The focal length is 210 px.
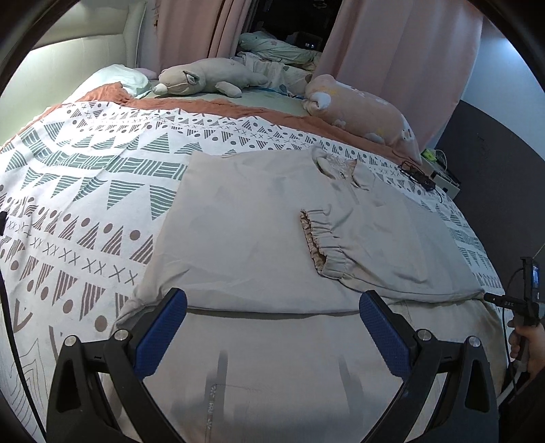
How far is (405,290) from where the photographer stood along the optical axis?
0.23 metres

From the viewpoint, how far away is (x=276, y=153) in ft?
1.38

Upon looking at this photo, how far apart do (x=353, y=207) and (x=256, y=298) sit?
25.4 centimetres

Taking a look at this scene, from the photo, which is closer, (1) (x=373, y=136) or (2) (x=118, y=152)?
(2) (x=118, y=152)

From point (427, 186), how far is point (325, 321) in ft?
2.33

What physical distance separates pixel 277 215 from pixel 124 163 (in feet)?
0.99

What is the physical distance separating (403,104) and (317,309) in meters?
1.58

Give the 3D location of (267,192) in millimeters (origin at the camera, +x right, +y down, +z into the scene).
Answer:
(-6, -58, 320)

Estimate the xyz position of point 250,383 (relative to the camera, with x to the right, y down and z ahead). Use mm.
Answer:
(-16, 123, 136)

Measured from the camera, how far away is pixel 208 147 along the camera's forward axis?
0.41 meters

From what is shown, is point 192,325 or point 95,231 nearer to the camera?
point 192,325

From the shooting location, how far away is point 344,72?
3.279ft

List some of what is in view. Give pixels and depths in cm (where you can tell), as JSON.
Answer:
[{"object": "pink patterned pillow", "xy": [361, 109], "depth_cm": 72.8}, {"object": "grey plush animal", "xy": [207, 76], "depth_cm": 72.4}, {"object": "large beige cloth garment", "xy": [259, 222], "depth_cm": 27.1}, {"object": "collar", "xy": [340, 167]}]

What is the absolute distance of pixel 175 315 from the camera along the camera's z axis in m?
0.09

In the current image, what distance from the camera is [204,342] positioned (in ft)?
0.50

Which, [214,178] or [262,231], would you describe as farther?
[214,178]

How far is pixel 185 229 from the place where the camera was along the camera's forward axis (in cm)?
23.1

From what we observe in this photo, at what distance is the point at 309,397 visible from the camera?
0.13 m
